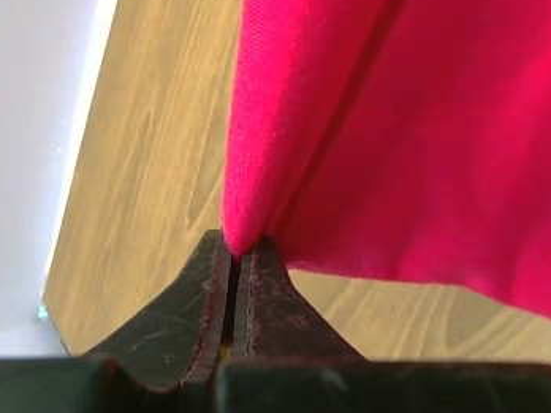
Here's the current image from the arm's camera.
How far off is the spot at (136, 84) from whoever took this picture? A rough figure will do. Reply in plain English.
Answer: Maybe 41 cm.
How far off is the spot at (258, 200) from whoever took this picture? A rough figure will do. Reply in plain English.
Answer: Maybe 12 cm.
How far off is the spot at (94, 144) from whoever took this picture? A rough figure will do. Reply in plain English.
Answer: Maybe 46 cm.
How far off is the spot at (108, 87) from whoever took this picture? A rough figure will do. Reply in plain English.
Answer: Maybe 44 cm.
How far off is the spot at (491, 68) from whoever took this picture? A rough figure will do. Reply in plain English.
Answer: Maybe 17 cm.
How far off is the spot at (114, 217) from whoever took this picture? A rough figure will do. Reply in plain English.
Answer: Maybe 46 cm.
